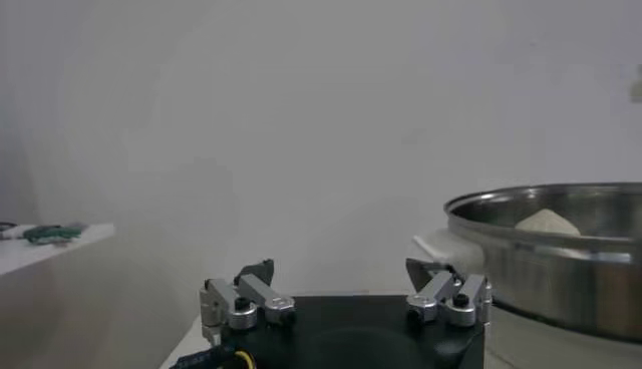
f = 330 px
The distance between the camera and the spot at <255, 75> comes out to 62.4 cm.
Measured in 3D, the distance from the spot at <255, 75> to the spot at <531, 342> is 57.7 cm.
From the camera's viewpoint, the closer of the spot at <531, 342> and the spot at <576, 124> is the spot at <531, 342>.
